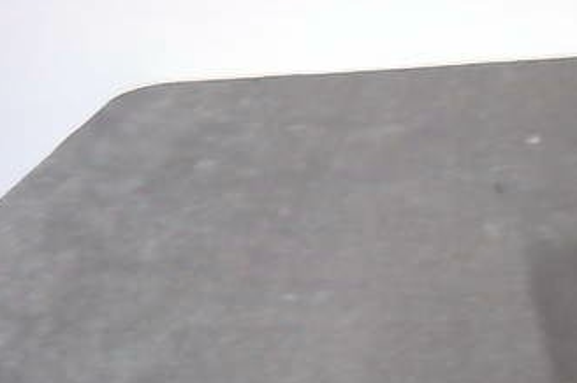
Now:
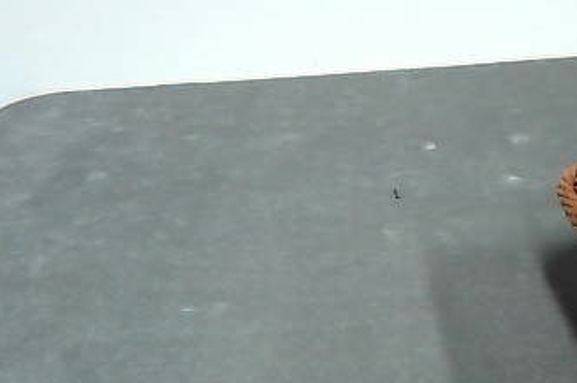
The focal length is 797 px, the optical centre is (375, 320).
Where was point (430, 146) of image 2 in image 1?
[534, 140]
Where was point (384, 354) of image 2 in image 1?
[483, 348]
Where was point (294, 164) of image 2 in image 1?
[395, 156]
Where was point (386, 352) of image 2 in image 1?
[485, 347]
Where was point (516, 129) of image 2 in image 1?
out of view
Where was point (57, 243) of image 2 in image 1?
[167, 228]
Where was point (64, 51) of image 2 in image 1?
[176, 43]
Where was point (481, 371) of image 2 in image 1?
out of view
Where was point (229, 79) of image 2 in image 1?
[333, 71]
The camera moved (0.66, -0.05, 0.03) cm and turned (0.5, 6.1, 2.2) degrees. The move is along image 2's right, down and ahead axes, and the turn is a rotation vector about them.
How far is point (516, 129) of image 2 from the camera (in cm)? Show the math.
Same point in image 1: out of view, so can't triangulate
Depth ~ 59.1 cm
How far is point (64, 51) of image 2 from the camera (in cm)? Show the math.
Same point in image 1: (176, 43)
Lens distortion: small
Corrected for the turn = (176, 43) rotated by (-0.5, -6.1, -2.2) degrees = (73, 51)
Shift in x = 73 - 64 = 9 px, too small to triangulate
Depth ~ 70.1 cm
